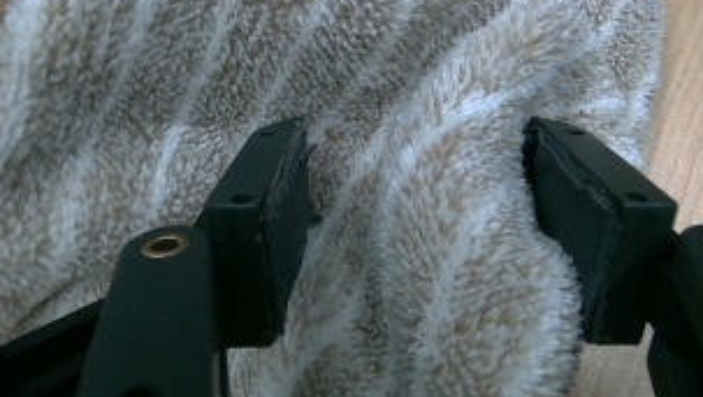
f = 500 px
Would the spot at pixel column 383, row 8 be more than 5.1 centimetres from the camera in this shot?
Answer: Yes.
Is the spot at pixel column 446, row 12 at less than 5 centimetres from the camera?
Answer: No.
Can you tell me which is farther away, the spot at pixel column 453, row 154 or the spot at pixel column 620, row 270?
Answer: The spot at pixel column 453, row 154.
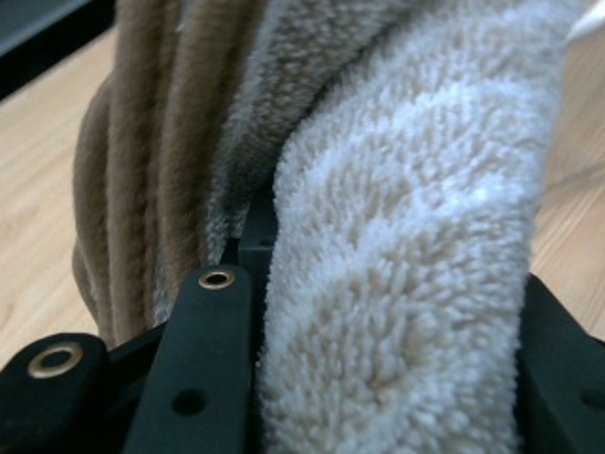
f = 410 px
Would the spot at pixel column 10, row 101 be more than 20 centimetres from the camera in this shot?
Answer: Yes.
Is the spot at pixel column 112, row 390 at less than 4.5 centimetres from the camera?
Answer: No.
Can you tell me which is farther away, the spot at pixel column 511, row 417 or the spot at pixel column 106, row 38?
Answer: The spot at pixel column 106, row 38.
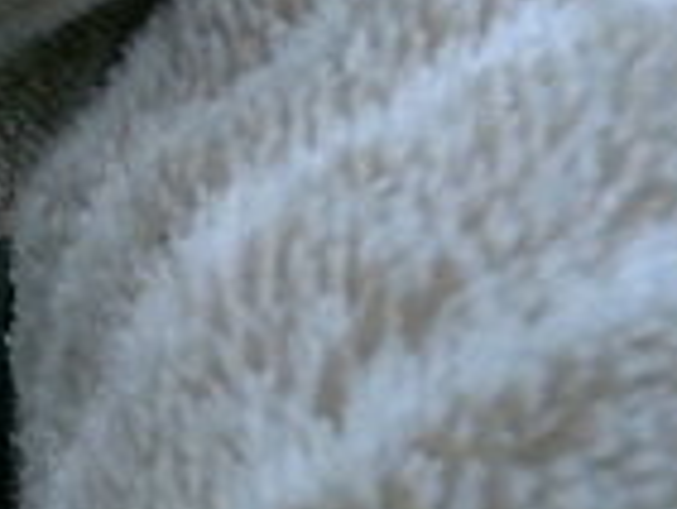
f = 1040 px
Would the spot at pixel column 127, row 444 be more than 10 centimetres from the camera in this shot?
Answer: No.
Is the spot at pixel column 343, row 55 at less than 20 centimetres from the camera?
Answer: Yes.
